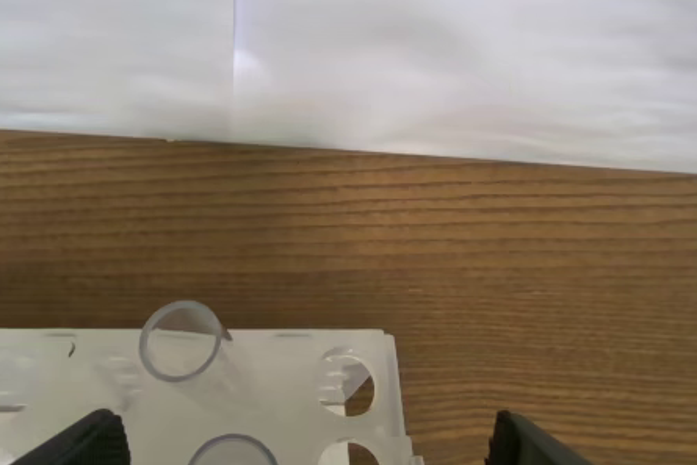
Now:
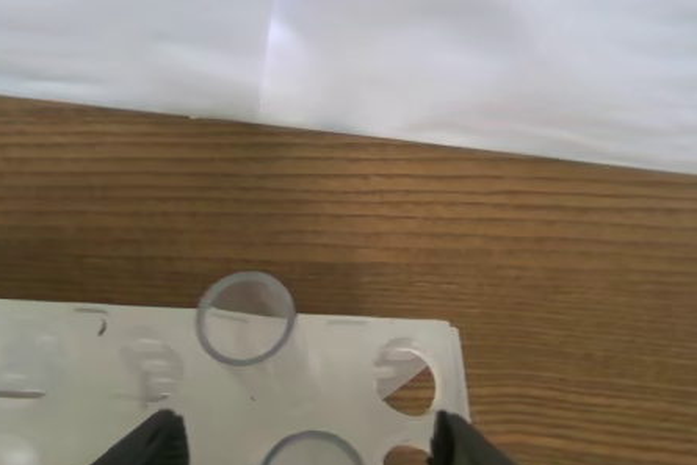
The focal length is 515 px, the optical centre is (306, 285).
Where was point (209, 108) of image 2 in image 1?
[183, 131]
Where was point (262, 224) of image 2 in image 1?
[235, 239]
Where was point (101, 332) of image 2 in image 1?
[70, 353]
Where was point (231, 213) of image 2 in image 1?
[206, 230]
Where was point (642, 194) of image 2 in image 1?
[603, 193]
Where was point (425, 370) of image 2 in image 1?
[367, 371]
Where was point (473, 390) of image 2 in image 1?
[438, 388]
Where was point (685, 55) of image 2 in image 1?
[627, 62]
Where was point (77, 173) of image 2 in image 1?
[60, 198]
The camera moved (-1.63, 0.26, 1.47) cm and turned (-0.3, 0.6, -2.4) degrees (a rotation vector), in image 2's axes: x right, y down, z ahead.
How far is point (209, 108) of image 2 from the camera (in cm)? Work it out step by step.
Same point in image 1: (183, 131)
Lens distortion: small
Without the rotation = (183, 131) rotated by (0.3, -0.6, 2.4) degrees = (184, 123)
Shift in x = 184 - 209 = -25 px
Pixels from centre = 184 - 306 = -122 px
Depth = (focal length · move right - pixels from centre · move ahead) / shift = (515 · (-1.63) - (-122) · 1.47) / (-25) = (-839.45 - (-179.34)) / (-25) = -660.11 / (-25) = 26.4 cm
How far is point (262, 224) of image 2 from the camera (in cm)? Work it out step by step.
Same point in image 1: (235, 239)
Lens distortion: small
Without the rotation = (235, 239) rotated by (0.3, -0.6, 2.4) degrees = (232, 233)
Shift in x = 232 - 262 = -30 px
Pixels from centre = 232 - 306 = -74 px
Depth = (focal length · move right - pixels from centre · move ahead) / shift = (515 · (-1.63) - (-74) · 1.47) / (-30) = (-839.45 - (-108.78)) / (-30) = -730.67 / (-30) = 24.4 cm
